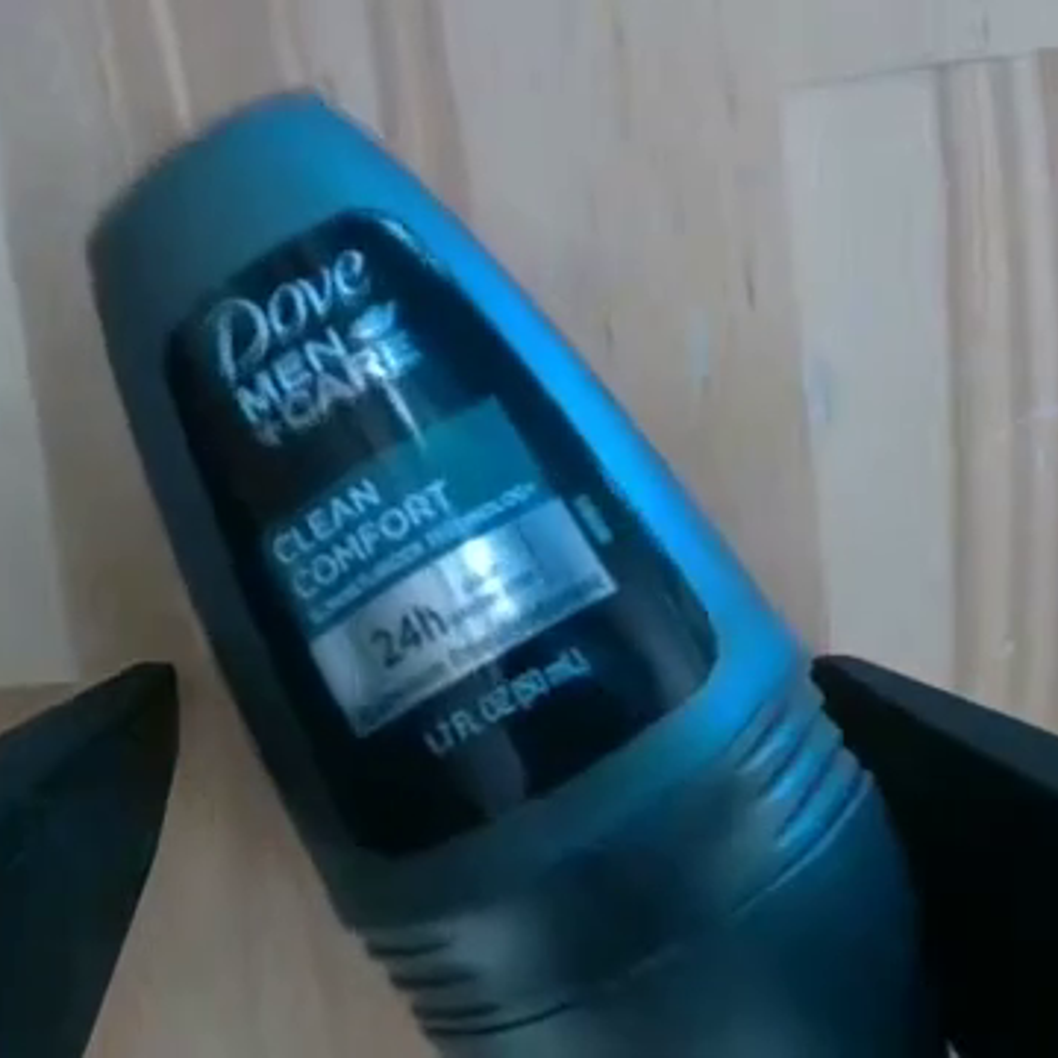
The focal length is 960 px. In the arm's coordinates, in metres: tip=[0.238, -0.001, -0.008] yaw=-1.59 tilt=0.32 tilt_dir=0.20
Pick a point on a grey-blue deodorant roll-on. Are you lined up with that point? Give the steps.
Grey-blue deodorant roll-on: at (474, 574)
Going straight down, the gripper lands at: (514, 691)
Gap right in the picture ~ -0.003 m
Gap up in the picture ~ 0.018 m
Picture right, in the arm's axes = (cos(yaw), sin(yaw)) = (cos(-1.59), sin(-1.59)) = (-0.019, -1.000)
Picture up, in the arm's axes = (-sin(yaw), cos(yaw)) = (1.000, -0.019)
Move = gap right * picture right + gap up * picture up = -0.003 * (-0.019, -1.000) + 0.018 * (1.000, -0.019) = (0.018, 0.003) m
Target = tip + move = (0.238, -0.001) + (0.018, 0.003) = (0.256, 0.002) m
Length of the move = sqrt(0.018**2 + 0.003**2) = 0.018 m
Lined up (within 0.02 m)? 0.018 < 0.02, so yes
